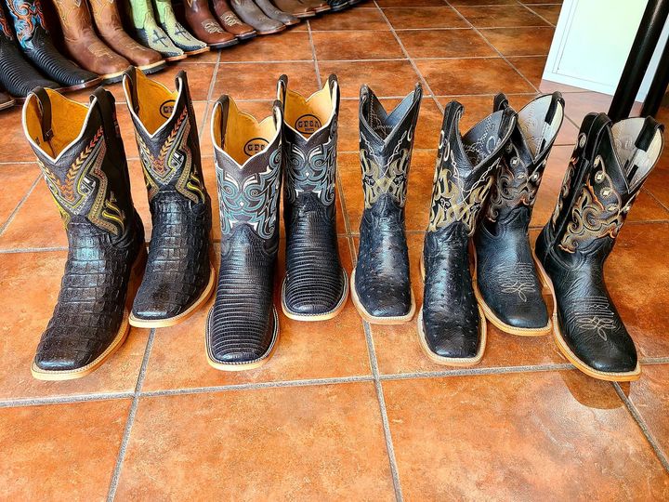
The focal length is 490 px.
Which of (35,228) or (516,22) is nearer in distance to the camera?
(35,228)

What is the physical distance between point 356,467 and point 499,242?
1.96 feet

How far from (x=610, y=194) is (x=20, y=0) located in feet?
7.30

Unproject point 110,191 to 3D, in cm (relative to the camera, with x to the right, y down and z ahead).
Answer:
(-45, -12, 100)

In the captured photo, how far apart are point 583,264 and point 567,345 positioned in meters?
0.19

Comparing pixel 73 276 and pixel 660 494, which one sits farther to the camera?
pixel 73 276

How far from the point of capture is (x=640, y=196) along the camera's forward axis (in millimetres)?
1562

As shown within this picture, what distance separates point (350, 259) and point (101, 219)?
23.1 inches

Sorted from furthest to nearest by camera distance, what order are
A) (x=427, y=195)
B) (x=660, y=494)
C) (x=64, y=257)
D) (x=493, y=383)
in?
1. (x=427, y=195)
2. (x=64, y=257)
3. (x=493, y=383)
4. (x=660, y=494)

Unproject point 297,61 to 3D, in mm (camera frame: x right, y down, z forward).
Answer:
(-188, -970, 2521)

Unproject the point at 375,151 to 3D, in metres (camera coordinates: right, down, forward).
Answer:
(0.09, -0.21, 1.03)

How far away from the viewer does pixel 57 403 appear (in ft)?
3.01

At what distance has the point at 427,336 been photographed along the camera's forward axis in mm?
1011

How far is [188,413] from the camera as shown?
0.91 metres

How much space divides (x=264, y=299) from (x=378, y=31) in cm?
243

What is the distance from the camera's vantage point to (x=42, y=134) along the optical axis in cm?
95

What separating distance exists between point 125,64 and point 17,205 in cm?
102

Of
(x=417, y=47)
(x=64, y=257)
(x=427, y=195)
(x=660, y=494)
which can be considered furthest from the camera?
(x=417, y=47)

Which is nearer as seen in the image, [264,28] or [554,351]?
[554,351]

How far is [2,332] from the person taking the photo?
3.46ft

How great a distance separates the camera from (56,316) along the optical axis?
3.24ft

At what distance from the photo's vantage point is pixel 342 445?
87 centimetres

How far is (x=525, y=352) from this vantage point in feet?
3.39
